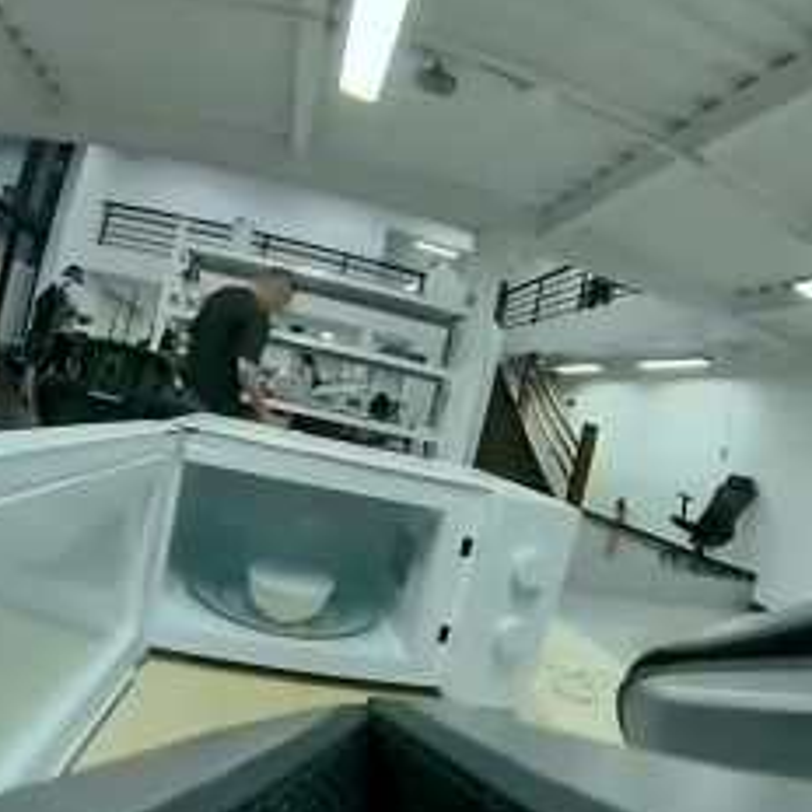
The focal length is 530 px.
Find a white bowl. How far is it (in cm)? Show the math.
Pixel: (288, 593)
Edge pixels: (246, 587), (328, 603)
Size in pixels = sqrt((328 - 246)^2 + (603 - 587)^2) = 84 px
Physical size ≈ 9.7 cm
Depth = focal length * physical size / size in pixels = 530 * 9.7 / 84 = 61.2 cm
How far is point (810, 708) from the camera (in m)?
0.078
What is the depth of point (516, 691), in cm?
56.9
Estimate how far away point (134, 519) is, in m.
0.448
